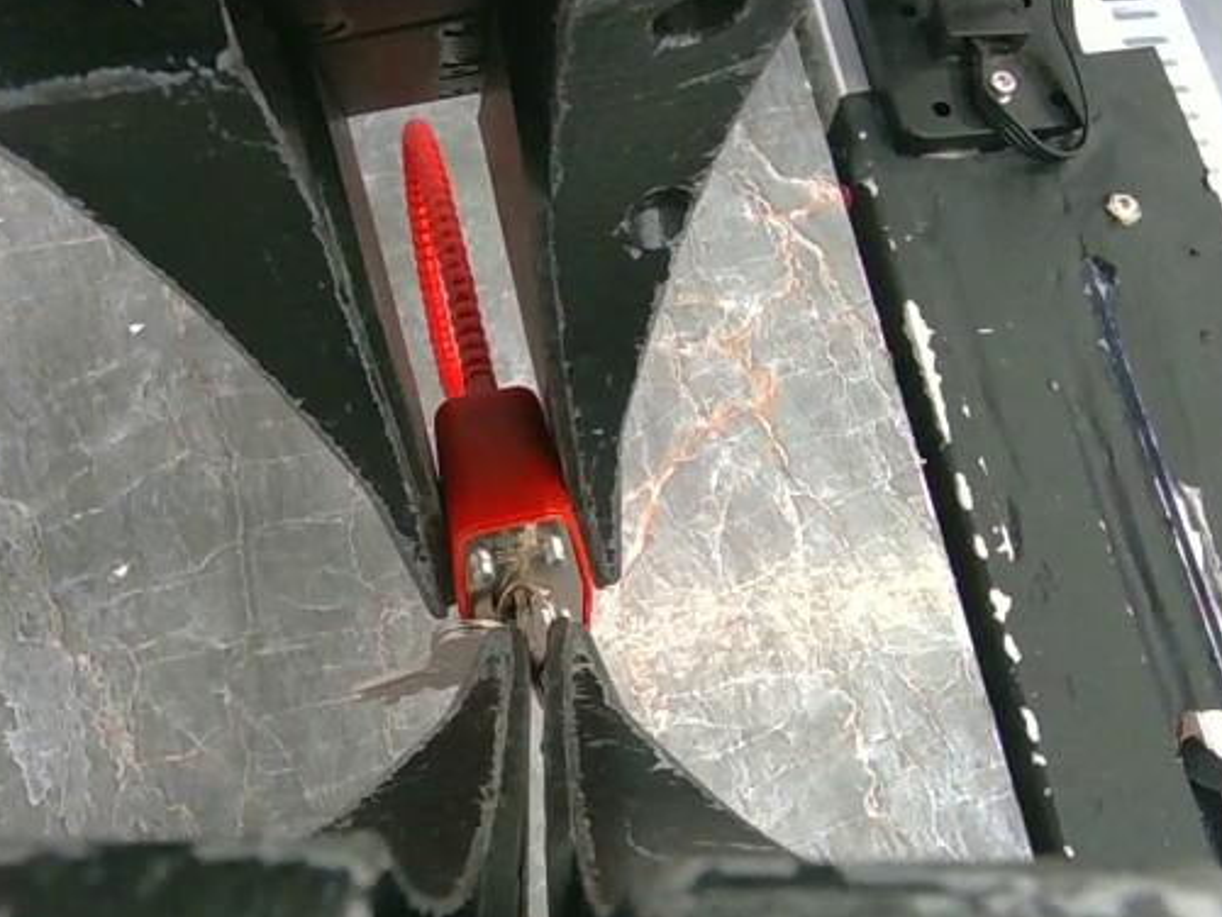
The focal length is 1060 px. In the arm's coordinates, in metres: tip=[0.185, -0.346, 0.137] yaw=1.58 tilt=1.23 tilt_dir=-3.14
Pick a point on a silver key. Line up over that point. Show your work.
Silver key: at (374, 691)
Going straight down, the gripper lands at: (540, 761)
Gap right in the image: about -0.043 m
Gap up in the image: about 0.017 m
Image right, in the arm's axes = (cos(yaw), sin(yaw)) = (cos(1.58), sin(1.58)) = (-0.009, 1.000)
Image up, in the arm's axes = (-sin(yaw), cos(yaw)) = (-1.000, -0.009)
Move = gap right * image right + gap up * image up = -0.043 * (-0.009, 1.000) + 0.017 * (-1.000, -0.009) = (-0.017, -0.043) m
Goal = tip + move = (0.185, -0.346) + (-0.017, -0.043) = (0.168, -0.389) m
Distance to move = sqrt((-0.017)^2 + (-0.043)^2) = 0.046 m
Lined up before the move (within 0.02 m)? 0.046 >= 0.02, so no
